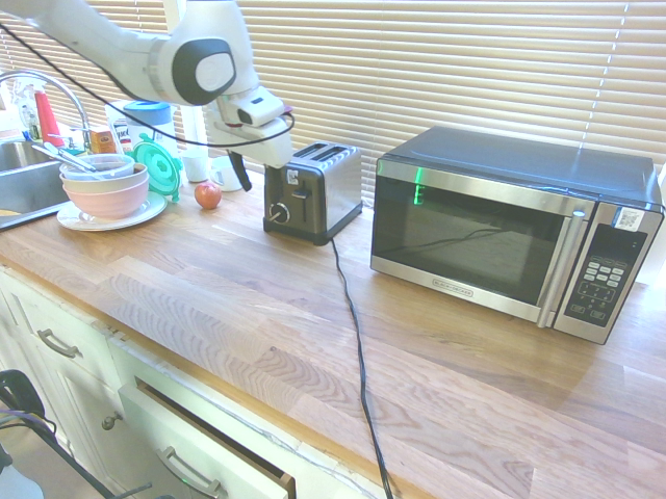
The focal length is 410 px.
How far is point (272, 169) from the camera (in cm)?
72.9
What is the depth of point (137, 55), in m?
0.567
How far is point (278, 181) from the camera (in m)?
0.760
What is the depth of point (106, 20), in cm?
55.5
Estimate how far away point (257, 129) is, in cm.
66.0
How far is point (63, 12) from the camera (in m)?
0.492
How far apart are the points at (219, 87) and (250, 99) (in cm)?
8.1
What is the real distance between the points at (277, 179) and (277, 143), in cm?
9.7
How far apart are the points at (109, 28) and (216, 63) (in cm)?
14.8
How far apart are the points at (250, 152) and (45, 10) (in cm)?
35.3
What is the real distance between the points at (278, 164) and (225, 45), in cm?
19.3
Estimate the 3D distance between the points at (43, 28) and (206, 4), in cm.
20.1
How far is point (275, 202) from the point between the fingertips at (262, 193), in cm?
5.0
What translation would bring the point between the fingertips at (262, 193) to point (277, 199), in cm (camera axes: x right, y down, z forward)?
3.4, 1.5, -3.5
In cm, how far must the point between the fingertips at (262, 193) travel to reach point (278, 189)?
6.0
